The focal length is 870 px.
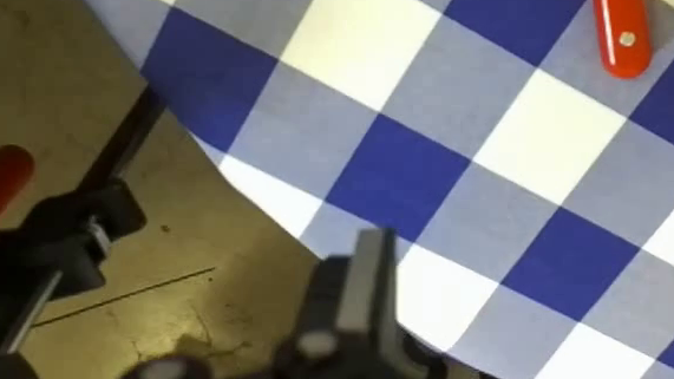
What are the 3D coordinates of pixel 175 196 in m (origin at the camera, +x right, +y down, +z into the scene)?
(-0.226, 0.009, 1.280)

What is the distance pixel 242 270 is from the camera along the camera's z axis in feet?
4.38

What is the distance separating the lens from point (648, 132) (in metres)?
0.33

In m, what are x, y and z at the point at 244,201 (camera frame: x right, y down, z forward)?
(-0.129, 0.016, 1.272)

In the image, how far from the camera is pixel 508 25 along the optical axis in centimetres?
30.7

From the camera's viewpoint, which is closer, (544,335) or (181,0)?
(181,0)

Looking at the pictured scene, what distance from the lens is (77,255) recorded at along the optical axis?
1.094ft

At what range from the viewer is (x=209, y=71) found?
0.32m

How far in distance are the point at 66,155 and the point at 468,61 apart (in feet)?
3.39

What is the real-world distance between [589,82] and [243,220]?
3.282ft

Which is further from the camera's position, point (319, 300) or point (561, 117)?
point (561, 117)

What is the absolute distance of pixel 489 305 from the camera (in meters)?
0.37

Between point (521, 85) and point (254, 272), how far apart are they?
3.435ft

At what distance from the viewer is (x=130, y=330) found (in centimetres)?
142.3

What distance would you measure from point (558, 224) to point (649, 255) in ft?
0.14

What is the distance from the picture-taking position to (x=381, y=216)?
0.35 metres

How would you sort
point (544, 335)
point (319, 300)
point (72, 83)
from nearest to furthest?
point (319, 300) → point (544, 335) → point (72, 83)

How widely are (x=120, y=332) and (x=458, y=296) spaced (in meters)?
1.14

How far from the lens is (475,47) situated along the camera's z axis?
0.31 metres

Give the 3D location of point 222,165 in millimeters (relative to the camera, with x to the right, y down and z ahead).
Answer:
(-43, -9, 344)

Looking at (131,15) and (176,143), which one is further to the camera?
(176,143)

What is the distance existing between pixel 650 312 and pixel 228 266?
1.01 meters

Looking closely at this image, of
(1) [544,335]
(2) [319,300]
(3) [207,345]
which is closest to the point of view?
(2) [319,300]
